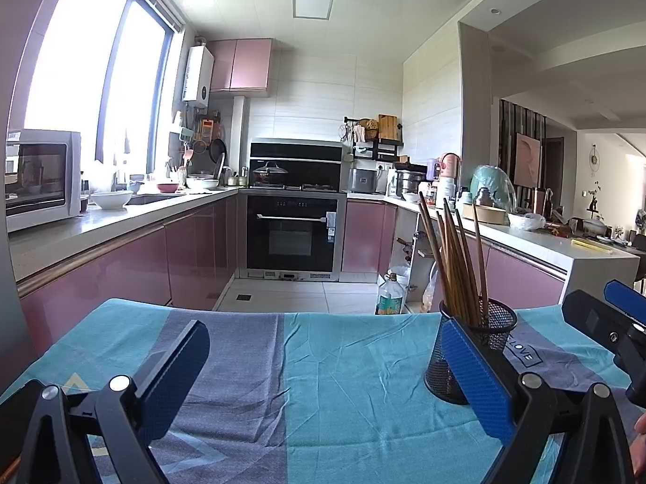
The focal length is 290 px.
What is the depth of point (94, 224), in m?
0.62
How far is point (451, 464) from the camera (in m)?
0.17
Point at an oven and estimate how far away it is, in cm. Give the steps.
Location: (291, 238)
Opposite edges: (239, 232), (342, 237)
Size in pixels = √((342 - 239)² + (237 - 232)²) = 103 px
Physical size ≈ 91.1 cm
Depth = focal length × physical size / size in pixels = 290 × 91.1 / 103 = 256.5 cm
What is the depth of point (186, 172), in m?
2.11
